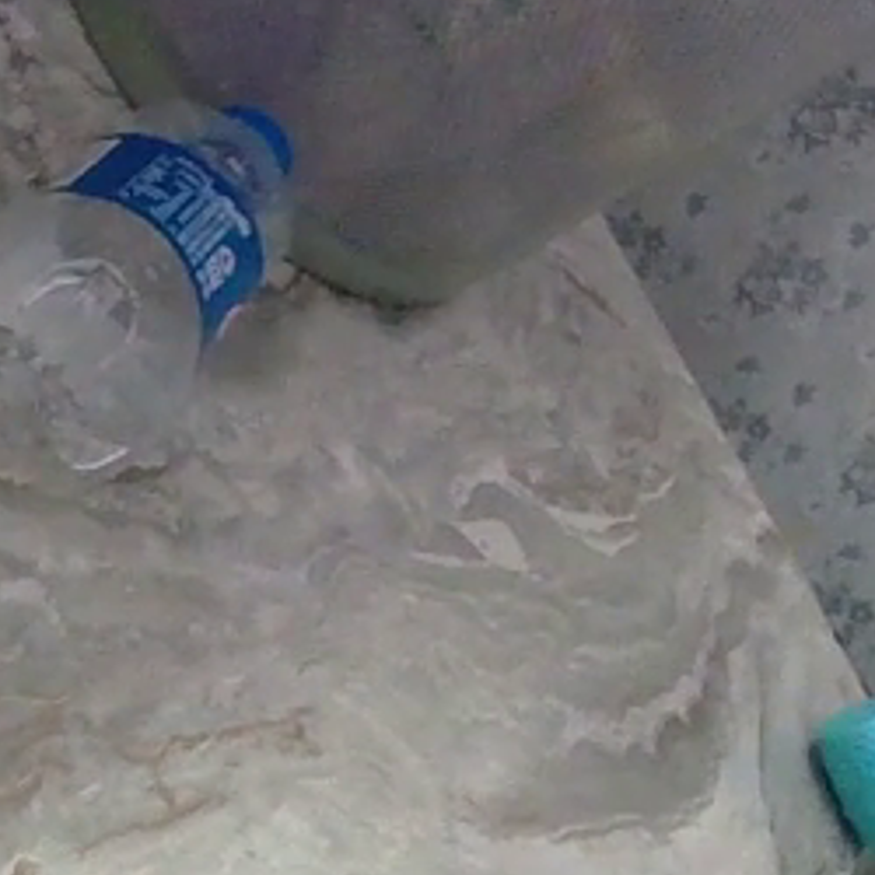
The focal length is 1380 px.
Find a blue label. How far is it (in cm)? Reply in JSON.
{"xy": [155, 180], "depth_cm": 32.6}
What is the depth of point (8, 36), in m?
0.395
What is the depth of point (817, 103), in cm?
68.1
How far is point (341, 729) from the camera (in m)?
0.381
